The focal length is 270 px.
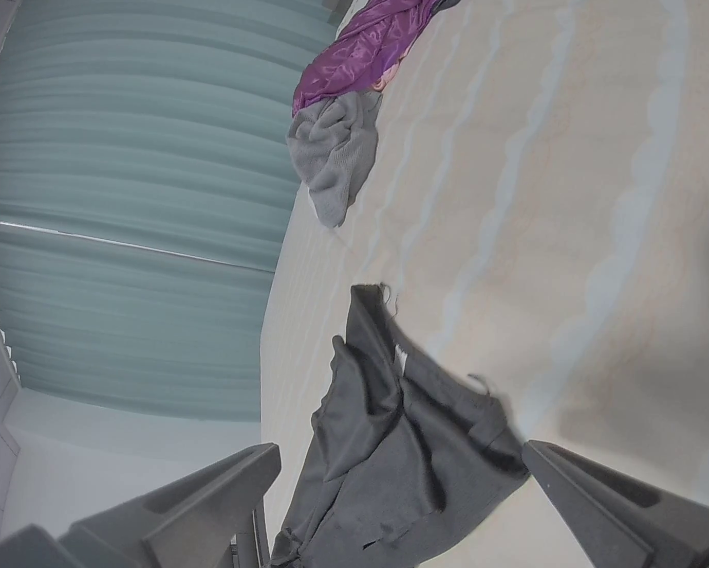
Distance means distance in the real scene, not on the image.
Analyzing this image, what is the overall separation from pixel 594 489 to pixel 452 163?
212mm

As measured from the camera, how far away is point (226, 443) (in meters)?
2.146

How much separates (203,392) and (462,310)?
258.0 cm

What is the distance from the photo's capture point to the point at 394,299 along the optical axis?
9.00 inches

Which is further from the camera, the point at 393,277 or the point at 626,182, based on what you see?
the point at 393,277

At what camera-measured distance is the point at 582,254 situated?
3.52 inches

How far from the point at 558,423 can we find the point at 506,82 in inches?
8.58

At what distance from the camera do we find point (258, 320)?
1925 mm

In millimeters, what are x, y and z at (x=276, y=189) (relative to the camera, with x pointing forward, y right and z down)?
(1559, -467, -560)

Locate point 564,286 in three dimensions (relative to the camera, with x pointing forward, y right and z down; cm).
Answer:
(9.5, 9.1, -0.1)

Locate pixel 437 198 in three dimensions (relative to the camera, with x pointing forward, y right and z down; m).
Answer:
(0.201, 0.064, -0.069)

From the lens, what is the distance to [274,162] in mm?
1485

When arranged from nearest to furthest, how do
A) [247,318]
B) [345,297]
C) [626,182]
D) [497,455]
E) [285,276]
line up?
[626,182]
[497,455]
[345,297]
[285,276]
[247,318]

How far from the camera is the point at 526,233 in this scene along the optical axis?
120 mm

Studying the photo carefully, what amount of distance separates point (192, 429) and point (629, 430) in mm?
2934

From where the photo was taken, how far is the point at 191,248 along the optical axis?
5.179ft

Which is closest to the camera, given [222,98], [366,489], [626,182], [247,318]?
[626,182]

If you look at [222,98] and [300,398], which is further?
[222,98]

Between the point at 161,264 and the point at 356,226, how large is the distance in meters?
1.735

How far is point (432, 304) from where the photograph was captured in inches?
7.14

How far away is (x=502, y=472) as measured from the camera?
90mm

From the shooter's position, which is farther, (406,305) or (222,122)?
(222,122)

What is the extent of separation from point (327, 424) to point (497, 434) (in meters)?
0.231
